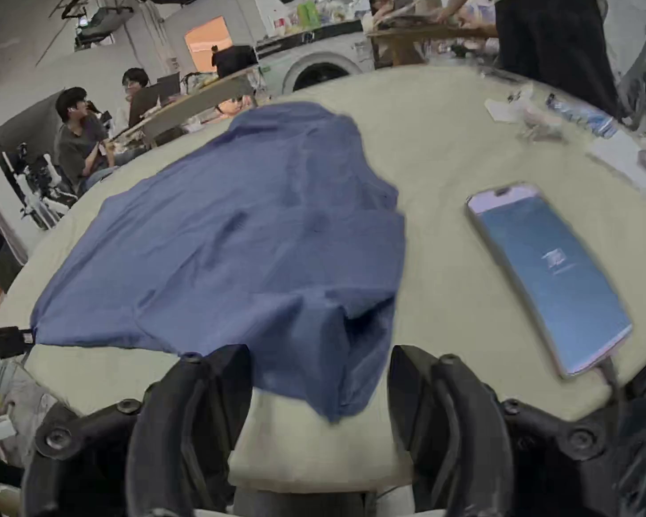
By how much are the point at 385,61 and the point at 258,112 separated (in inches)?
42.13

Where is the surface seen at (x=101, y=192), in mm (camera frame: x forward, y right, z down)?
(776, -949, -259)

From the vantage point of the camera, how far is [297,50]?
0.980 m

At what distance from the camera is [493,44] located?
0.708 m

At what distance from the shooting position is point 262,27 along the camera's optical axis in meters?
3.931

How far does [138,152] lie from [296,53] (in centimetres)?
123.1

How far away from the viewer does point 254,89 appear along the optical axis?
1.159m

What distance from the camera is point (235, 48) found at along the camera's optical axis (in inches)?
36.85

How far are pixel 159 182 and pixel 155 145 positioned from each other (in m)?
1.359

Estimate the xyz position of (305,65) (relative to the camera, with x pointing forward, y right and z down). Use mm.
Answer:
(1052, -90, -999)

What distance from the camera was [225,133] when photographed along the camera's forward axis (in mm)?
449

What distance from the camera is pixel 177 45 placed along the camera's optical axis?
3.858m

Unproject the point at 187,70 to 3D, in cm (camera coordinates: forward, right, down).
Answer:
(438.5, -331.6, -449.9)

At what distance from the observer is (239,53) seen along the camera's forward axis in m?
0.951

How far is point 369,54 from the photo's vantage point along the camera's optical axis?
99.7cm

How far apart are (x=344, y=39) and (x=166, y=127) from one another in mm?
1137
